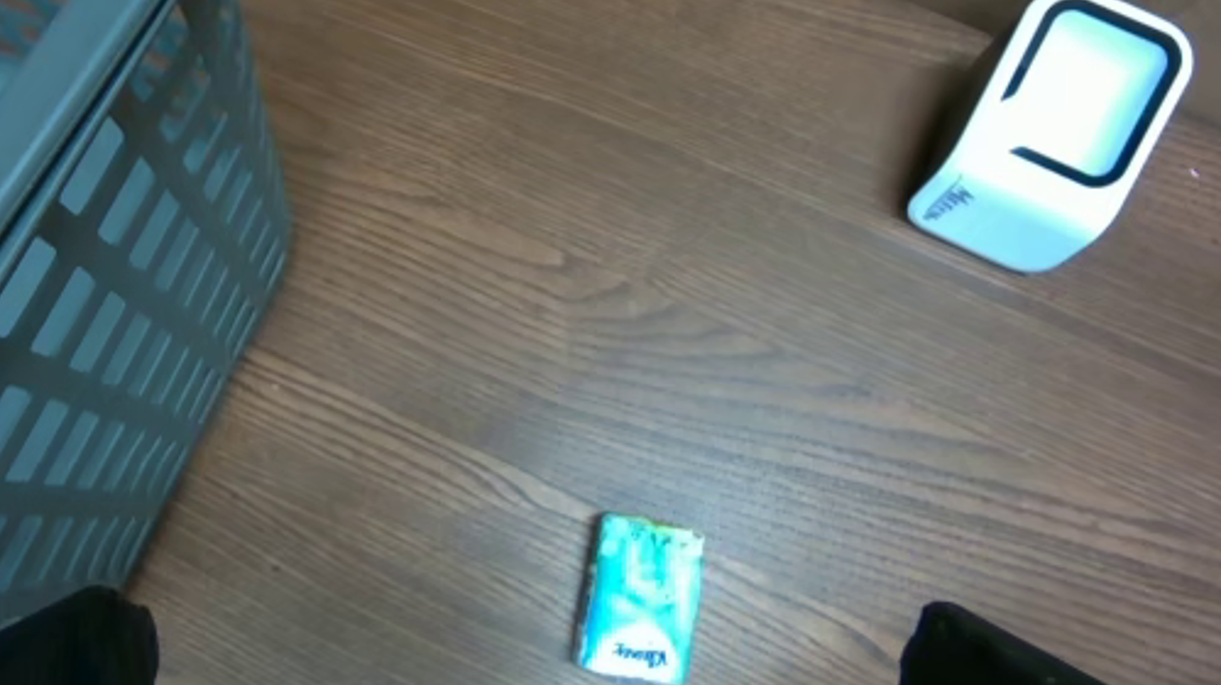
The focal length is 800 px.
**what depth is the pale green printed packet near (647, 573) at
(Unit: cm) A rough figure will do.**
Depth: 39 centimeters.

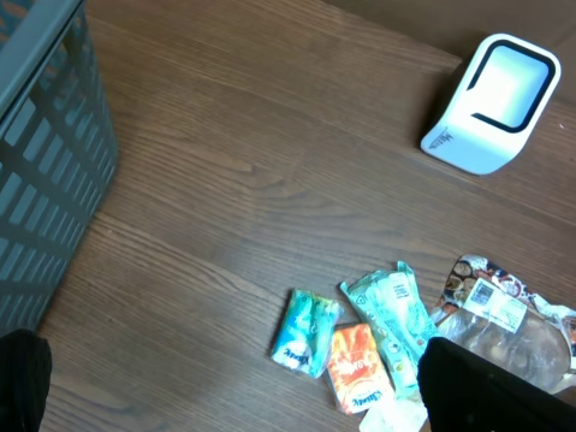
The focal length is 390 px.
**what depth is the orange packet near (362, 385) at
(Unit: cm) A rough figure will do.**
Depth: 37 centimeters.

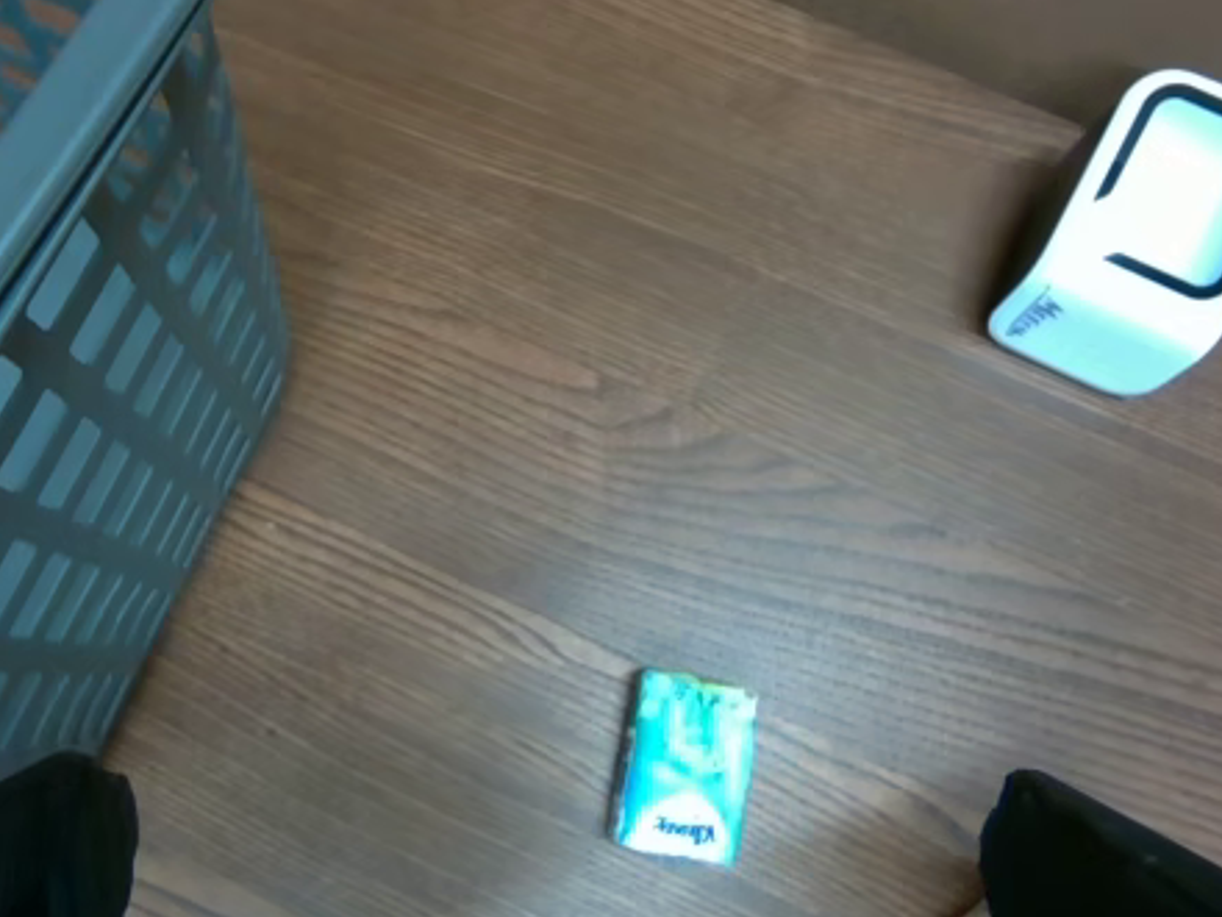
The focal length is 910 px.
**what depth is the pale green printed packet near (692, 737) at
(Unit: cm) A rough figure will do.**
Depth: 39 centimeters.

